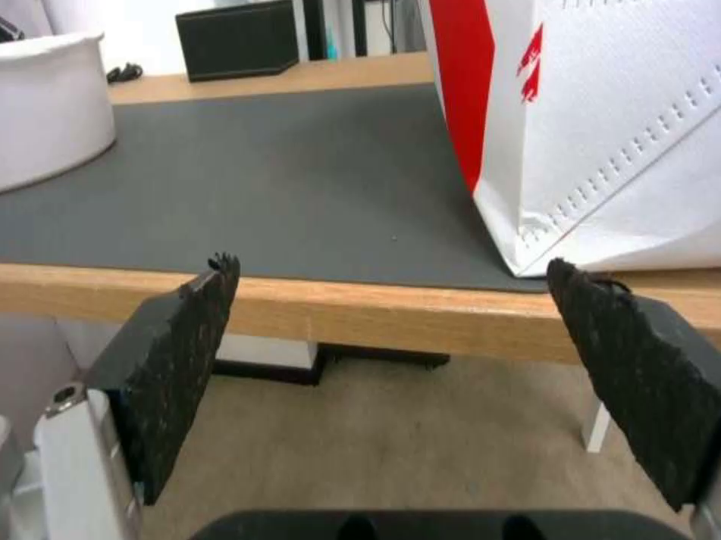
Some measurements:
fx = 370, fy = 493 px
the point at (359,172) camera range (cm) = 34.5
direct distance the point at (254,272)–the point at (214,485) (cm) = 99.7
the point at (254,272) depth (cm) = 25.2
distance between the point at (173,302) and the point at (562,127) (cm) = 18.3
deeper of the point at (386,138) and the point at (214,485) = point at (214,485)
camera range to the point at (173,302) (cm) = 9.4
the point at (562,127) depth estimate (cm) = 18.3
estimated depth of the point at (277,138) (cm) = 43.4
